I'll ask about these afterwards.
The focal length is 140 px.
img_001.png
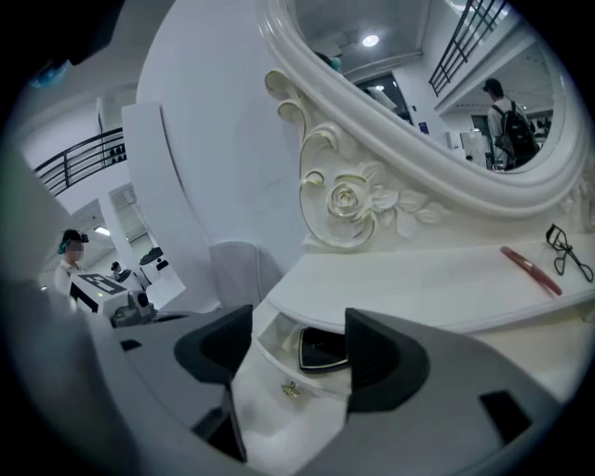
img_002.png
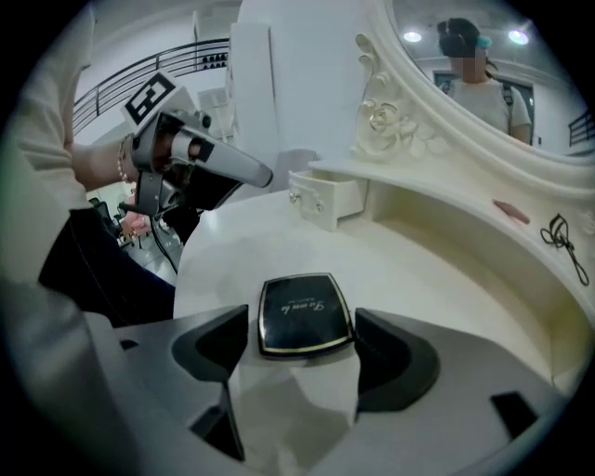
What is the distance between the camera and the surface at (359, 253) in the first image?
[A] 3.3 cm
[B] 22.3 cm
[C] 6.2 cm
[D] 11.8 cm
[B]
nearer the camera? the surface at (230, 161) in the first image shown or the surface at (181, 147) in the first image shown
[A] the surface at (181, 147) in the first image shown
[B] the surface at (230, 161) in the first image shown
[B]
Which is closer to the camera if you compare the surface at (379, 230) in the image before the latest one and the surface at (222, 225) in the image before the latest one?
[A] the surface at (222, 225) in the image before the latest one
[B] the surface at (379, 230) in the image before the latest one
[B]
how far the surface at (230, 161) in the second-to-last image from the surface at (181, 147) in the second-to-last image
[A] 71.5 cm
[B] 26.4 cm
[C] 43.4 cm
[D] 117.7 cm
[C]
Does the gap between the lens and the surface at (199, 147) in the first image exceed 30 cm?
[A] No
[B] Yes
[B]
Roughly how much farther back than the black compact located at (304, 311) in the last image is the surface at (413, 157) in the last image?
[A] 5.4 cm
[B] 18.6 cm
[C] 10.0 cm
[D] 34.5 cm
[C]
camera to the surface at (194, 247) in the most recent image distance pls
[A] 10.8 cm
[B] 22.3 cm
[B]
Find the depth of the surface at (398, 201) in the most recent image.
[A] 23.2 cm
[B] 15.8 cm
[A]
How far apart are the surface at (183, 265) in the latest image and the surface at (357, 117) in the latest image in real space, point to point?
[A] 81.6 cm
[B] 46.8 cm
[B]
